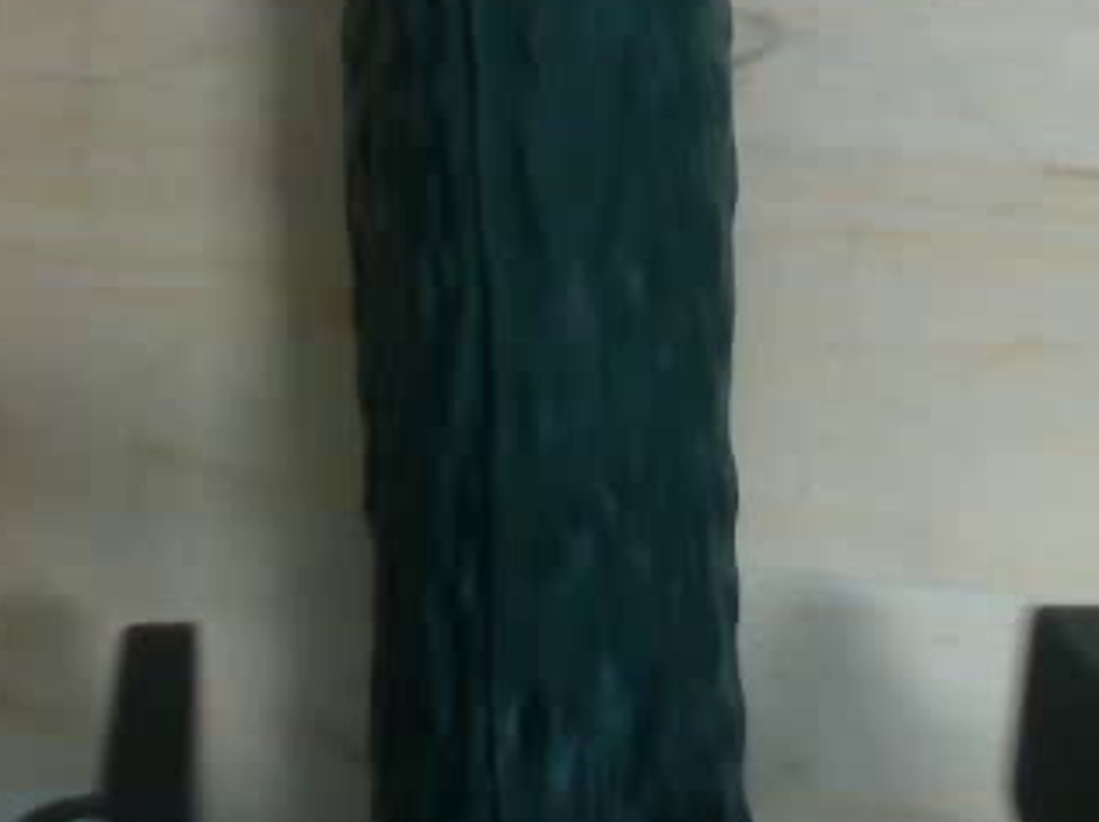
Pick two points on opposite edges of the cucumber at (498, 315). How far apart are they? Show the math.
Real span: about 3.7 cm
Endpoints: (359, 320), (730, 308)
Span in pixels = sqrt((730 - 359)^2 + (320 - 308)^2) = 371 px
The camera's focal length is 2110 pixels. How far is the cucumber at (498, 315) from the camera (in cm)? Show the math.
Distance from the camera = focal length * real span / span in pixels = 2110 * 3.7 / 371 = 21.0 cm
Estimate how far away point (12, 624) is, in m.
0.23
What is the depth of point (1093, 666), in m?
0.17
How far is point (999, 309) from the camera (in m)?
0.24
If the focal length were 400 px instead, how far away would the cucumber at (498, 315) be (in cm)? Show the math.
Distance from the camera = focal length * real span / span in pixels = 400 * 3.7 / 371 = 4.0 cm
